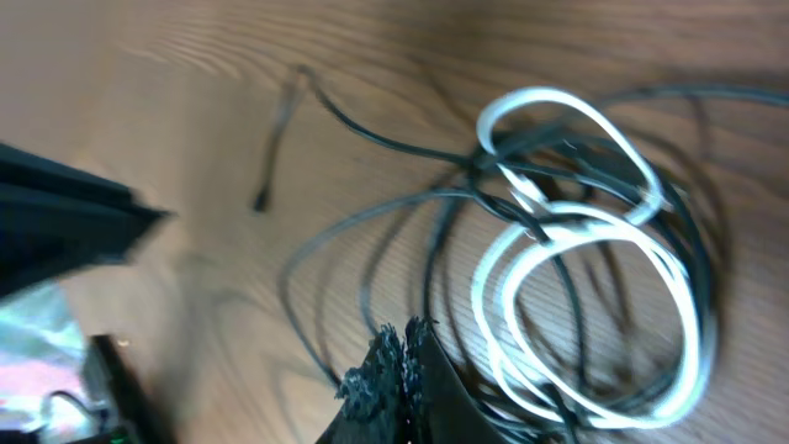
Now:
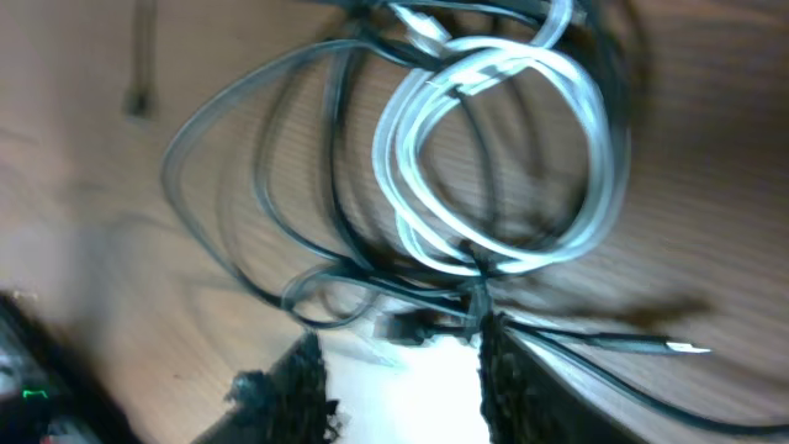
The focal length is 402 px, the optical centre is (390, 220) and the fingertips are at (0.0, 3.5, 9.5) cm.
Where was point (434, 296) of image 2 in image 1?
[517, 430]
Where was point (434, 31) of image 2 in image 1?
[534, 193]
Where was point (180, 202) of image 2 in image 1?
[287, 297]
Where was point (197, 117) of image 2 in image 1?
[323, 232]
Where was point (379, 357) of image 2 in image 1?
out of view
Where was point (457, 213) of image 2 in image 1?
[546, 355]
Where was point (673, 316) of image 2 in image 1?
out of view
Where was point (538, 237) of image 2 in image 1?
[626, 394]
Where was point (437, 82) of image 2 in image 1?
[534, 236]
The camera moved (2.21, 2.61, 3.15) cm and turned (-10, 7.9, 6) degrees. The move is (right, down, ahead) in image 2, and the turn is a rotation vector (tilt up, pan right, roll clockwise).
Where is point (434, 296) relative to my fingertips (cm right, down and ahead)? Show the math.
Match in image 1: (517, 430)
Lens distortion: small
With the camera's turn undone = (517, 430) rotated by (10, -7.9, -6) degrees = (467, 332)
Parallax in y = 332 - 296 = 36 px
Pixels from centre = 332 - 220 = 112 px
Depth = (focal length * move down - pixels from centre * move ahead) / parallax = (402 * 2.61 - 112 * 3.15) / 36 = (1049.22 - 352.8) / 36 = 696.42 / 36 = 19.3 cm
Right of the camera = (x - centre x) * depth / focal length = (434 - 390) * 19.3 / 402 = 2.1 cm
Down from the camera = (y - centre y) * depth / focal length = (296 - 220) * 19.3 / 402 = 3.6 cm
Offset = (right, down, depth) - fingertips = (2.1, 3.6, 19.3) - (0.0, 3.5, 9.5) = (2.1, 0.1, 9.8) cm
If I closed now, would that point be between the fingertips? no
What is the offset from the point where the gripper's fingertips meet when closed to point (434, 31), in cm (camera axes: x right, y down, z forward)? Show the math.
Match in image 1: (534, 193)
Lens distortion: small
With the camera's turn undone = (534, 193) rotated by (10, -7.9, -6) degrees = (470, 111)
Parallax in y = 111 - 31 = 80 px
Pixels from centre = 111 - 220 = -109 px
Depth = (focal length * move down - pixels from centre * move ahead) / parallax = (402 * 2.61 - (-109) * 3.15) / 80 = (1049.22 - (-343.35)) / 80 = 1392.57 / 80 = 17.4 cm
Right of the camera = (x - centre x) * depth / focal length = (434 - 390) * 17.4 / 402 = 1.9 cm
Down from the camera = (y - centre y) * depth / focal length = (31 - 220) * 17.4 / 402 = -8.2 cm
Offset = (right, down, depth) - fingertips = (1.9, -8.2, 17.4) - (0.0, 3.5, 9.5) = (1.9, -11.7, 7.9) cm
If I closed now, would that point be between the fingertips? no
